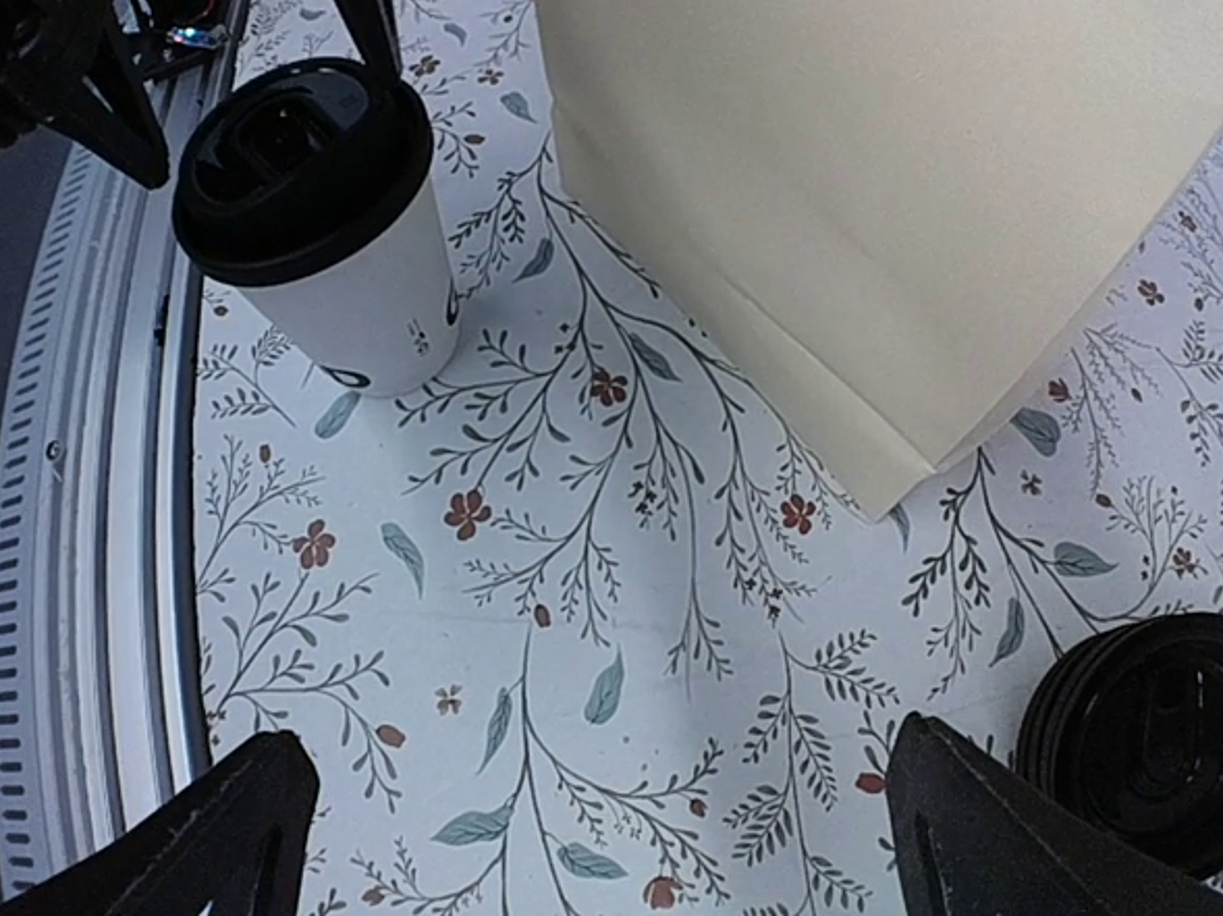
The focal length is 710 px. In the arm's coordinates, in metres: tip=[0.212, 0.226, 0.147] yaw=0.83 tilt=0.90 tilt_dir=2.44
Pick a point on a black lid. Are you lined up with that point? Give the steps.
Black lid: at (304, 167)
Where the gripper would land, going straight down: (620, 752)
Gap right in the image ≈ -0.080 m
Gap up in the image ≈ 0.150 m
Image right, in the arm's axes = (cos(yaw), sin(yaw)) = (cos(0.83), sin(0.83)) = (0.675, 0.738)
Image up, in the arm's axes = (-sin(yaw), cos(yaw)) = (-0.738, 0.675)
Move = gap right · image right + gap up · image up = -0.080 · (0.675, 0.738) + 0.150 · (-0.738, 0.675) = (-0.165, 0.042) m
New position = tip + move = (0.212, 0.226) + (-0.165, 0.042) = (0.047, 0.268) m
Length of the move = √((-0.165)² + 0.042²) = 0.170 m
Lined up (within 0.02 m)? 0.170 ≥ 0.02, so no
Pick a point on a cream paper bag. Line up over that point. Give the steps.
Cream paper bag: at (881, 142)
Where the gripper would land, going straight down: (620, 752)
Gap right in the image ≈ 0.065 m
Gap up in the image ≈ 0.117 m
Image right, in the arm's axes = (cos(yaw), sin(yaw)) = (cos(0.83), sin(0.83)) = (0.675, 0.738)
Image up, in the arm's axes = (-sin(yaw), cos(yaw)) = (-0.738, 0.675)
Move = gap right · image right + gap up · image up = 0.065 · (0.675, 0.738) + 0.117 · (-0.738, 0.675) = (-0.042, 0.127) m
New position = tip + move = (0.212, 0.226) + (-0.042, 0.127) = (0.170, 0.353) m
Length of the move = √((-0.042)² + 0.127²) = 0.134 m
Lined up to begin with (within 0.02 m)? 0.134 ≥ 0.02, so no
